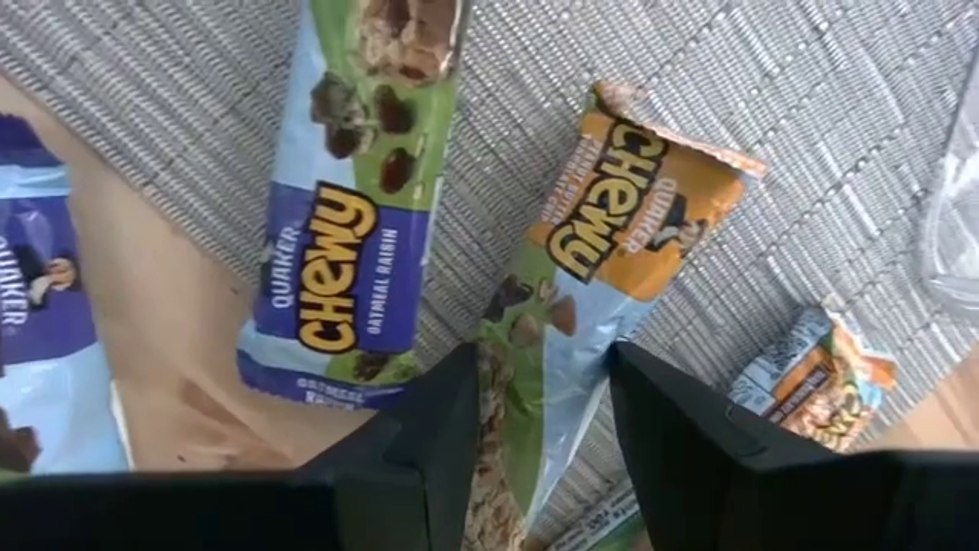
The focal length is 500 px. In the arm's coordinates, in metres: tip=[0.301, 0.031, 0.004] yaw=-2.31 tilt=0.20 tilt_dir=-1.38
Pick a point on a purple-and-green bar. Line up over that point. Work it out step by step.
Purple-and-green bar: at (360, 199)
Where the gripper would land: (546, 362)
Offset right in the image ≈ -0.037 m
Offset up in the image ≈ 0.036 m
Image right, in the arm's axes = (cos(yaw), sin(yaw)) = (cos(-2.31), sin(-2.31)) = (-0.674, -0.739)
Image up, in the arm's axes = (-sin(yaw), cos(yaw)) = (0.739, -0.674)
Move = offset right × image right + offset up × image up = -0.037 × (-0.674, -0.739) + 0.036 × (0.739, -0.674) = (0.052, 0.003) m
New position = tip + move = (0.301, 0.031) + (0.052, 0.003) = (0.353, 0.034) m
Length of the move = √(0.052² + 0.003²) = 0.052 m
Lined up already (within 0.02 m)? 0.052 ≥ 0.02, so no
